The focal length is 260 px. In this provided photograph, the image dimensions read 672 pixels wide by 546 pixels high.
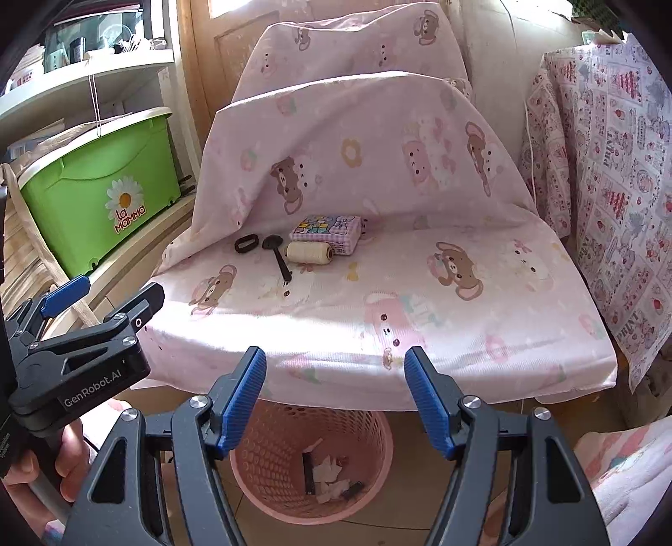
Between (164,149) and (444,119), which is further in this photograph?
(164,149)

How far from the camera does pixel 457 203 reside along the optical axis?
28.3cm

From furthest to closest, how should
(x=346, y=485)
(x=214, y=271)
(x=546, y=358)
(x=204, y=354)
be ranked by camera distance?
(x=346, y=485) → (x=214, y=271) → (x=204, y=354) → (x=546, y=358)

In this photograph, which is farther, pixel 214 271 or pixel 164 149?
pixel 164 149

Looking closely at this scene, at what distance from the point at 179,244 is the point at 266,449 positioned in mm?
385

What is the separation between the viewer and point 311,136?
263mm

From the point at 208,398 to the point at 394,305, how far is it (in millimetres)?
172

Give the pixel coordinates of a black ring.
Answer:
(246, 244)

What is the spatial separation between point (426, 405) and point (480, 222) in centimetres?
30.1

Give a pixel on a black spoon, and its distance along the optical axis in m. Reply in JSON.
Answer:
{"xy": [274, 245], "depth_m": 0.329}

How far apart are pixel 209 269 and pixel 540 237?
44.4cm

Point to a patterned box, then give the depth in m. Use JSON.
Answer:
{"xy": [328, 233], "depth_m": 0.278}

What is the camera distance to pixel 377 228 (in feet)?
1.056

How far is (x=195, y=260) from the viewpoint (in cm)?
34.1

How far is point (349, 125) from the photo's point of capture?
0.255 meters

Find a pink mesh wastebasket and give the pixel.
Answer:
(294, 454)

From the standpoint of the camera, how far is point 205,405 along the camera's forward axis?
0.228 ft

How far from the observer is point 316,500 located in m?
0.383

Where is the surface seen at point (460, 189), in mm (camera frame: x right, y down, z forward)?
(149, -112, 266)

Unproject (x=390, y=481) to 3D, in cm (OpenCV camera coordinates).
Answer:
(11.2, 40.5, 40.3)

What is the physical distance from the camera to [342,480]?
1.364 feet
